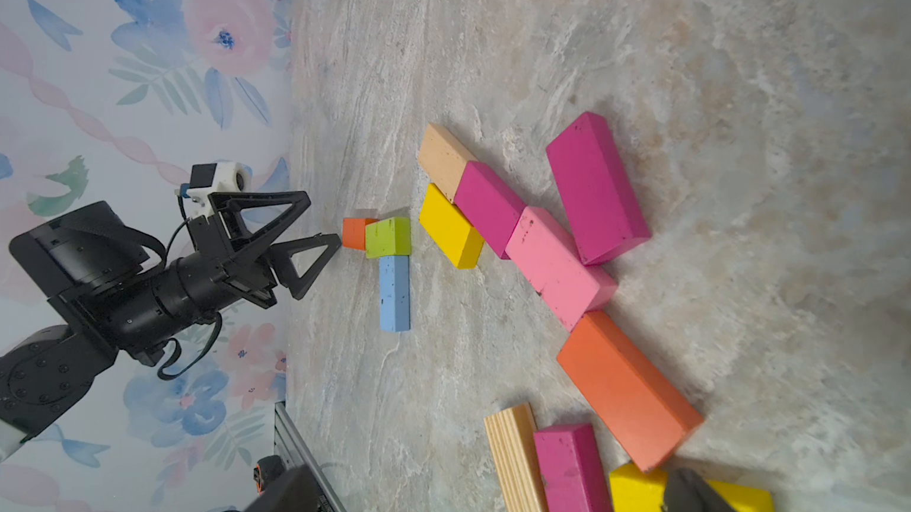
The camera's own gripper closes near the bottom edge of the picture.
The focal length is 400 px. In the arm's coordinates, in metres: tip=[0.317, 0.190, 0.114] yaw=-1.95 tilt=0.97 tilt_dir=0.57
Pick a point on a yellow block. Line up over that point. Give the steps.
Yellow block: at (635, 506)
Where the gripper would land: (677, 413)
Gap right in the image ≈ -0.018 m
Gap up in the image ≈ -0.039 m
Image right, in the arm's axes = (cos(yaw), sin(yaw)) = (cos(-1.95), sin(-1.95)) = (-0.370, -0.929)
Image up, in the arm's axes = (-sin(yaw), cos(yaw)) = (0.929, -0.370)
Move = gap right · image right + gap up · image up = -0.018 · (-0.370, -0.929) + (-0.039) · (0.929, -0.370) = (-0.030, 0.031) m
Goal = tip + move = (0.317, 0.190) + (-0.030, 0.031) = (0.287, 0.221) m
Distance to move = √((-0.030)² + 0.031²) = 0.043 m
Lined up already (within 0.02 m)? 0.043 ≥ 0.02, so no
